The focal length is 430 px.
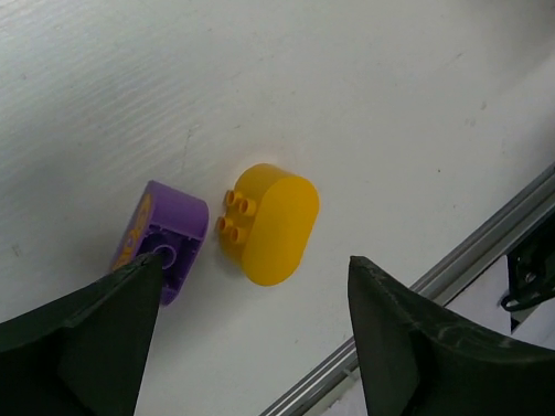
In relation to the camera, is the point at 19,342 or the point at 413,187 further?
the point at 413,187

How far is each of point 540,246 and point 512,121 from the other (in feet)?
0.489

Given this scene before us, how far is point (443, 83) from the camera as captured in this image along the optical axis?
30.8cm

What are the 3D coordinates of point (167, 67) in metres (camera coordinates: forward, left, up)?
(0.207, 0.053, 0.067)

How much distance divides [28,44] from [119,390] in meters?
0.146

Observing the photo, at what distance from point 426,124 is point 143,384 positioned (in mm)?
255

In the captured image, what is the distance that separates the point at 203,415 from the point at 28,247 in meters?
0.163

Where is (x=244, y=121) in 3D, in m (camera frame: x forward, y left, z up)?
(0.237, 0.018, 0.047)

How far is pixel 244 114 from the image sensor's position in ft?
0.773

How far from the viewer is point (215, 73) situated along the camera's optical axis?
221mm

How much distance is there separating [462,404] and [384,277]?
0.058 m

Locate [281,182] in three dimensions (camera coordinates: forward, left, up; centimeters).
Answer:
(22.5, -0.2, 1.3)

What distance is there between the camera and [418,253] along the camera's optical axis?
35.3 cm

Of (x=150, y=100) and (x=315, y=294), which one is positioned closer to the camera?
(x=150, y=100)

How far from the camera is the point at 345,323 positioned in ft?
1.090

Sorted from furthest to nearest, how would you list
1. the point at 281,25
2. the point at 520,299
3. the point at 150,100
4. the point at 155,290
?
1. the point at 520,299
2. the point at 281,25
3. the point at 150,100
4. the point at 155,290

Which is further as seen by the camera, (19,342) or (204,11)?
(204,11)

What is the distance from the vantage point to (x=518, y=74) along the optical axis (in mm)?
350

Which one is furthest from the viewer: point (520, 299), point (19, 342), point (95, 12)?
point (520, 299)

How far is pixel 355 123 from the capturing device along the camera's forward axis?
0.278 m

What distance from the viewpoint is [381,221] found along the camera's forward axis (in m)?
0.318

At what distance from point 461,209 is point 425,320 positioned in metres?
0.304

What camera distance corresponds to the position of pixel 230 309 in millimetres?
270
